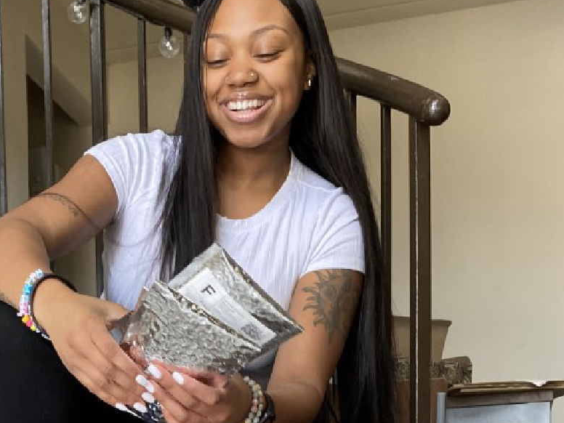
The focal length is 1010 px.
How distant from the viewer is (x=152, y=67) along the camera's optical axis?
5856mm

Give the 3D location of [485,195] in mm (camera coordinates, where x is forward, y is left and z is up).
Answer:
(5309, -1059, 84)

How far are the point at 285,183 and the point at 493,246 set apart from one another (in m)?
3.97

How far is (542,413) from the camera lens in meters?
2.64

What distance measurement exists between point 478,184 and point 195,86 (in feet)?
13.2

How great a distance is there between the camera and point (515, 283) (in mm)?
5214

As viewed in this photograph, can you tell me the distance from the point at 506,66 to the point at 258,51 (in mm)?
4109

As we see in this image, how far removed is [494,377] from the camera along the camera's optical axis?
519cm

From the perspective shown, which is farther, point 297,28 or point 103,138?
point 103,138

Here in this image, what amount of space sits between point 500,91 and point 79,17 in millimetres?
3591

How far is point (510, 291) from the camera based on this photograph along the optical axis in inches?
206

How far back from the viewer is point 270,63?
55.9 inches

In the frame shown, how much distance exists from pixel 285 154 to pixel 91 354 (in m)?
0.60

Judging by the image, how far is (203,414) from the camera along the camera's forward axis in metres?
0.99

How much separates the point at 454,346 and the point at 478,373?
0.60ft

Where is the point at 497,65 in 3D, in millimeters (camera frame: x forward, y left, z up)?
(5331, -1118, 761)

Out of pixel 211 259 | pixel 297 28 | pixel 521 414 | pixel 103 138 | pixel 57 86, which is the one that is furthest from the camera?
pixel 57 86

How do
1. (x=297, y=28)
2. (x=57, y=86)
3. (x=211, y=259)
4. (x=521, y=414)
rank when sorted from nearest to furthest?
(x=211, y=259)
(x=297, y=28)
(x=521, y=414)
(x=57, y=86)

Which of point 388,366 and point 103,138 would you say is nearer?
point 388,366

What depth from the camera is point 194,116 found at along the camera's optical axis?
4.80 feet

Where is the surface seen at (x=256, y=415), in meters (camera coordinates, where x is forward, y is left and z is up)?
(1.10, 0.03, -0.22)

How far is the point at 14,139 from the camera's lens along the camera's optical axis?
4254mm

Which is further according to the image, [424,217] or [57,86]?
[57,86]
